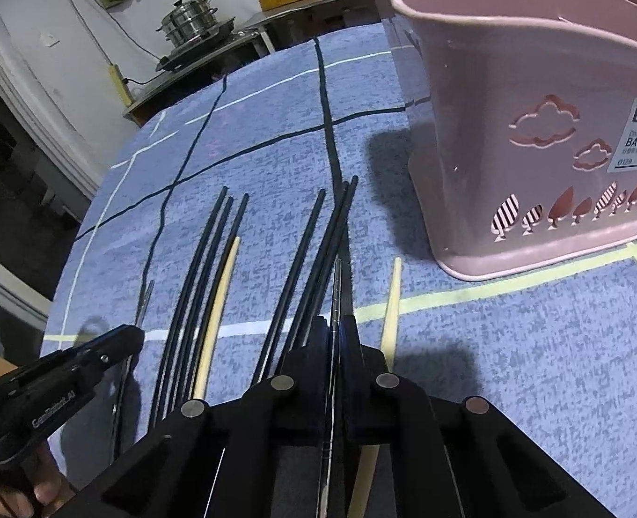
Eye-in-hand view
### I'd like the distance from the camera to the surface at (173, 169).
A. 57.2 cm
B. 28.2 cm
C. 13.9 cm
B

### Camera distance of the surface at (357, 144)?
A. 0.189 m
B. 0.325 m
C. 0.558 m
A

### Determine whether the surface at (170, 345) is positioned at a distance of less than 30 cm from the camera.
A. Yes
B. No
A

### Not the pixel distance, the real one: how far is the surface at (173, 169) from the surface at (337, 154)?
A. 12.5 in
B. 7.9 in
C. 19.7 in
B

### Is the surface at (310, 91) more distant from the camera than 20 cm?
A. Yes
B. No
A

